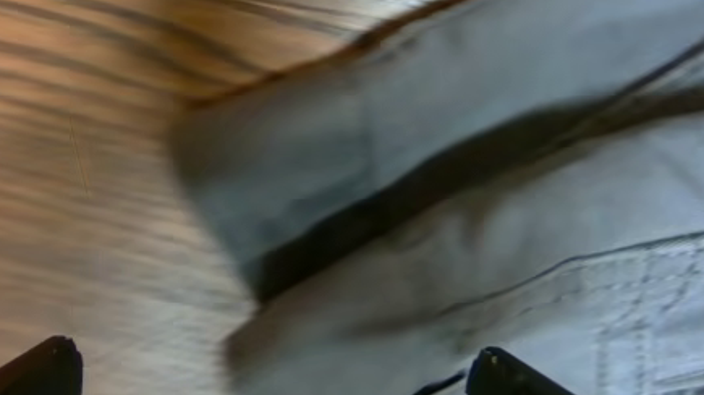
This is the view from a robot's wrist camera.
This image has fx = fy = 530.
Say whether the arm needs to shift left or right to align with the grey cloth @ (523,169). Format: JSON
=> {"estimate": "right"}
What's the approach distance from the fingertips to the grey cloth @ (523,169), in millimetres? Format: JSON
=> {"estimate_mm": 49}
